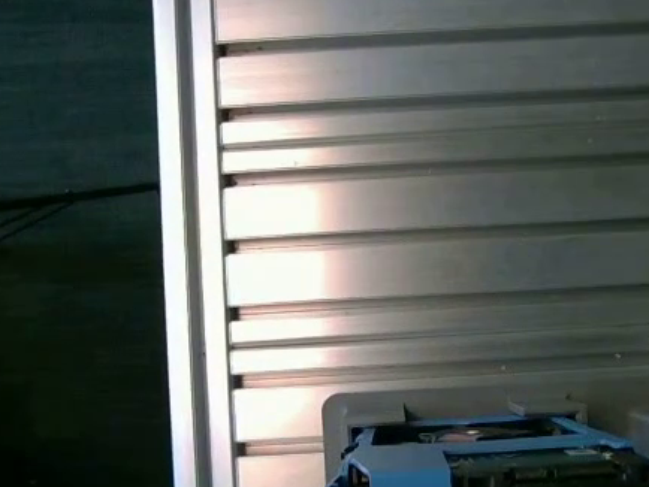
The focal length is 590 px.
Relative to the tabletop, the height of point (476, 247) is 0.0 cm.
